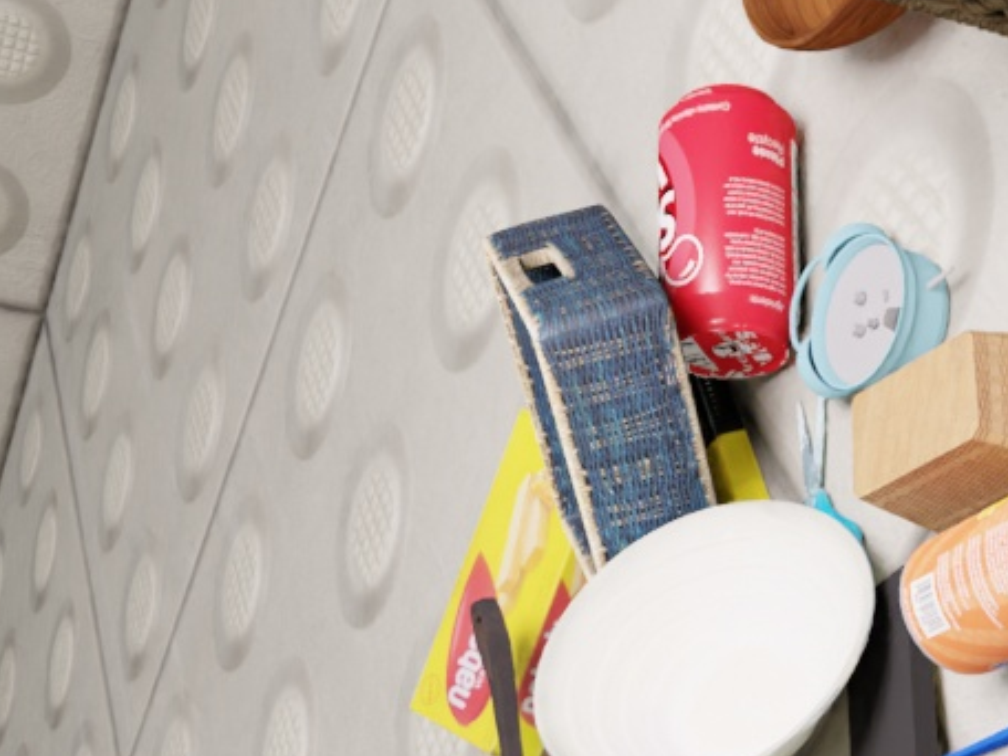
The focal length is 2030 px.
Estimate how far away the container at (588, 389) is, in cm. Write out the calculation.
Edges: (552, 214), (642, 538)
Physical size ≈ 17.6 cm
Size in pixels = sqrt((642 - 552)^2 + (538 - 214)^2) = 336 px
Depth = focal length * physical size / size in pixels = 2030 * 17.6 / 336 = 106.3 cm
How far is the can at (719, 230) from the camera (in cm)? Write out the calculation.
Edges: (725, 83), (731, 379)
Physical size ≈ 15.7 cm
Size in pixels = sqrt((731 - 725)^2 + (379 - 83)^2) = 296 px
Depth = focal length * physical size / size in pixels = 2030 * 15.7 / 296 = 107.7 cm
